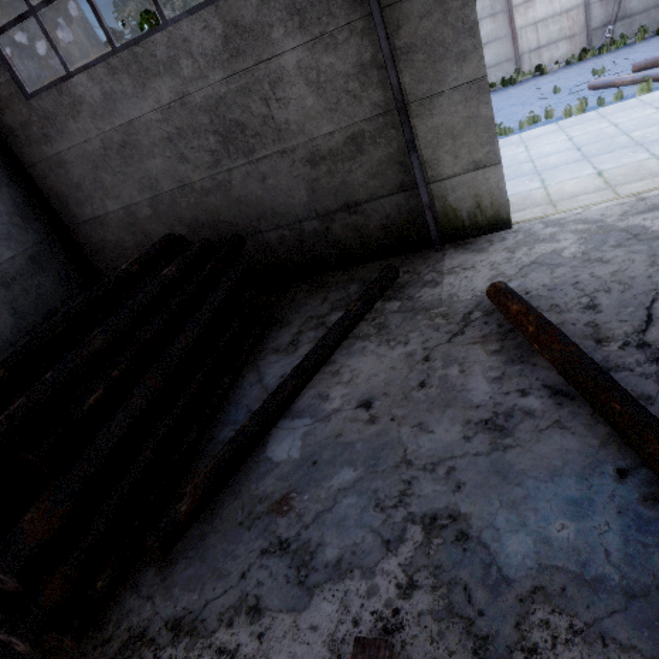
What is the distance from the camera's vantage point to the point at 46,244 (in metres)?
9.99

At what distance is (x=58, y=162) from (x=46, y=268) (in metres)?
2.20

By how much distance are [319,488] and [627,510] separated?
107 inches

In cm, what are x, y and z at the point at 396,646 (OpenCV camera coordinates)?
(48, 226, 317)

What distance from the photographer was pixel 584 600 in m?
2.97

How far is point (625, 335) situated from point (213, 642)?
5.03 metres

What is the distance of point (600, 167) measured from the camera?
29.9ft

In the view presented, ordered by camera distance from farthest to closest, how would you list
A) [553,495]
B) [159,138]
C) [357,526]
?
[159,138]
[357,526]
[553,495]

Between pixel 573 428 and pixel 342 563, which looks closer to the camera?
pixel 342 563

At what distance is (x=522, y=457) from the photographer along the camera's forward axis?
160 inches

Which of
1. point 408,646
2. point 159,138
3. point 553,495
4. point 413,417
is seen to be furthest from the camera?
point 159,138

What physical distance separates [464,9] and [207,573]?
7844 millimetres

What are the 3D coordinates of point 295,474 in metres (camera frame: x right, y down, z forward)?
(-0.36, 1.59, 4.96)

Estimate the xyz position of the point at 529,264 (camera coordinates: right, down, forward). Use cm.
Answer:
(306, -99, 682)

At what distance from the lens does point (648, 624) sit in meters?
2.73

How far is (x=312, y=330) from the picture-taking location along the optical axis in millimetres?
7575

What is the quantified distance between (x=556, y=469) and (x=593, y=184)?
6.92 metres

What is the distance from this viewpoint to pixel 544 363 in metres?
4.95

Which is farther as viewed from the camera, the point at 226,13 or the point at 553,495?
the point at 226,13

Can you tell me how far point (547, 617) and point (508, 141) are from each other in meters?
13.1

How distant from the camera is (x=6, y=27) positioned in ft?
27.0

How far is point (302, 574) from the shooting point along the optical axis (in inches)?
154

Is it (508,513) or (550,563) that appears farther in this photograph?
(508,513)
